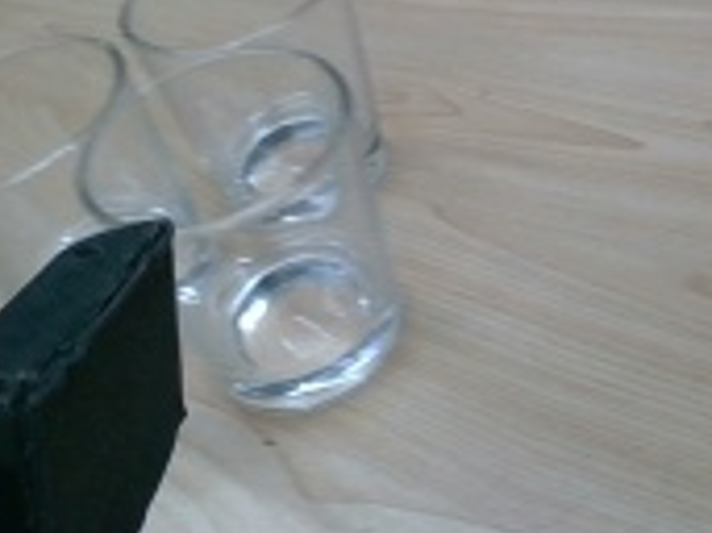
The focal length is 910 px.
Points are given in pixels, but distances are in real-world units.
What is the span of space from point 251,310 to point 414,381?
59 millimetres

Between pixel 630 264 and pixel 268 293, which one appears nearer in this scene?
pixel 268 293

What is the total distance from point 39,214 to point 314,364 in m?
0.087

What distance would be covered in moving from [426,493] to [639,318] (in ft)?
0.262

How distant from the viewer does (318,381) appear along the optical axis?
0.868 ft

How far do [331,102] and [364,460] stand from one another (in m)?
0.099

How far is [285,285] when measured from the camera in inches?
9.10

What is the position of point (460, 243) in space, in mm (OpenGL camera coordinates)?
(35, 8, -300)

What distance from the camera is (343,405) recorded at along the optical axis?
269mm

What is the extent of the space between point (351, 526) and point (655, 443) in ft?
0.271

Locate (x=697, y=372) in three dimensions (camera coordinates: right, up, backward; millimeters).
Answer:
(94, -29, -245)

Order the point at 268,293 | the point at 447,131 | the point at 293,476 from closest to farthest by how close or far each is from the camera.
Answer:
1. the point at 268,293
2. the point at 293,476
3. the point at 447,131

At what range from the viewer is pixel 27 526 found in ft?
0.219

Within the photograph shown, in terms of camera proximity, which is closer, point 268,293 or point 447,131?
point 268,293

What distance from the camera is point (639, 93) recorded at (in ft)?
1.068

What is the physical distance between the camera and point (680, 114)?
313 mm

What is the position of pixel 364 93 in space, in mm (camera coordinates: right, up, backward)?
(3, 61, -318)

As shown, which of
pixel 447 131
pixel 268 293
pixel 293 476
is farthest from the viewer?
pixel 447 131

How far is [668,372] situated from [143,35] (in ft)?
0.619

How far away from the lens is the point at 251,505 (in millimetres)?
255

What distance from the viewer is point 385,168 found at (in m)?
0.333

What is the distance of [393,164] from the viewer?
33.5 centimetres
